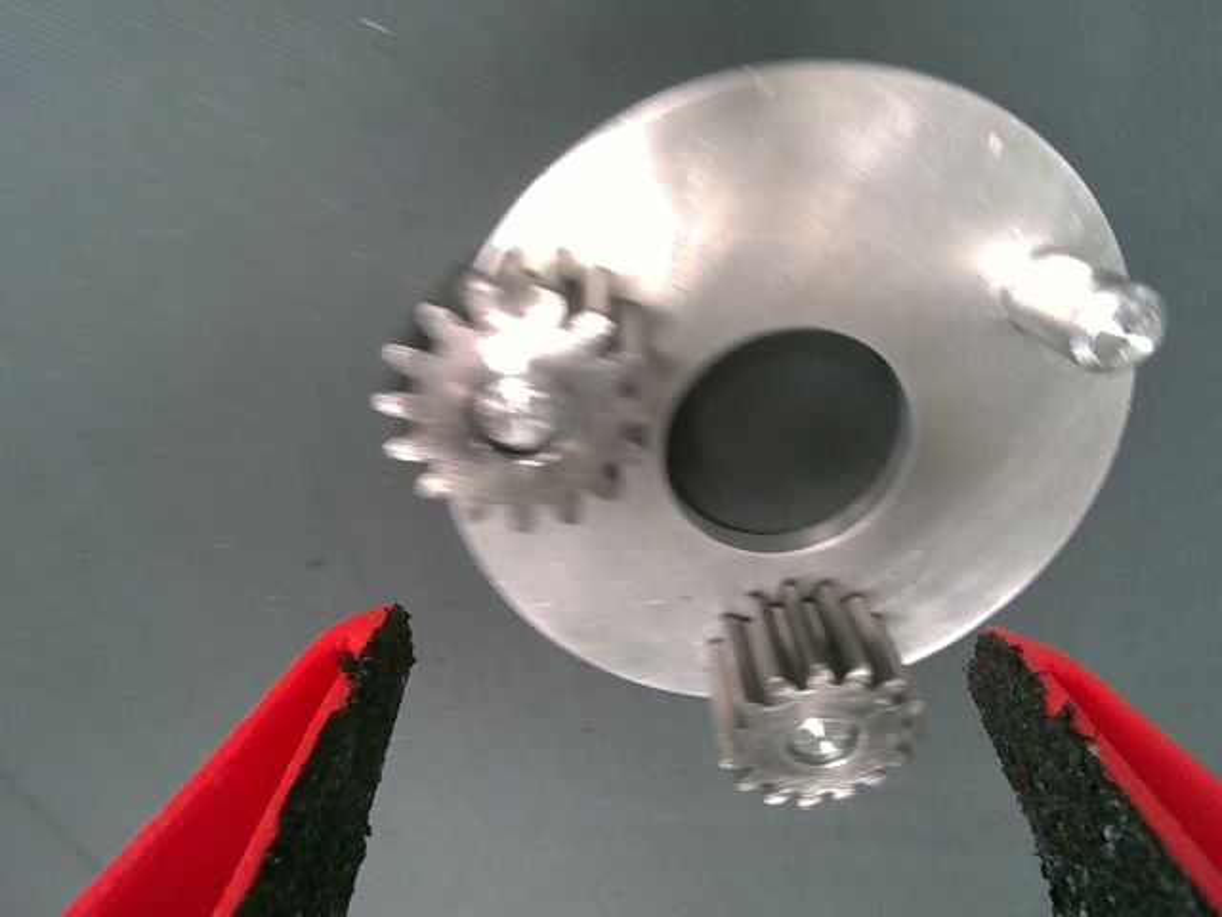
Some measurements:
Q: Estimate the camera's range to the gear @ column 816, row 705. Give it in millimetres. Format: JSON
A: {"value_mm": 142}
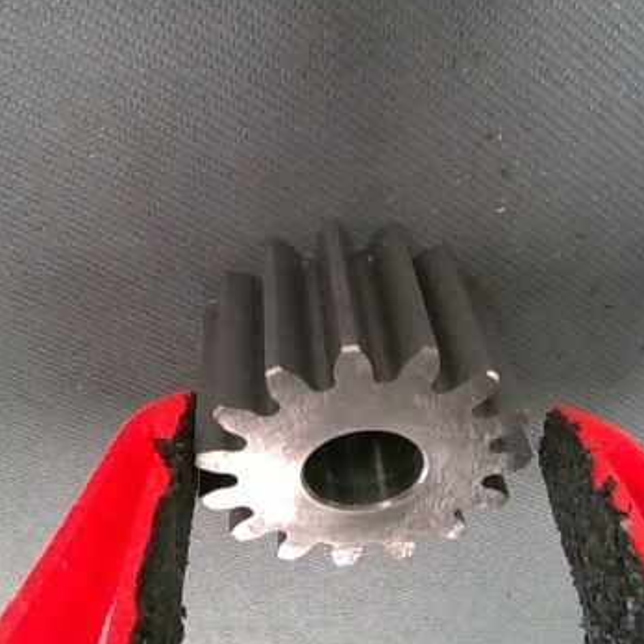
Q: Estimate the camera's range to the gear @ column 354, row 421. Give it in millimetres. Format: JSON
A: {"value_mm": 80}
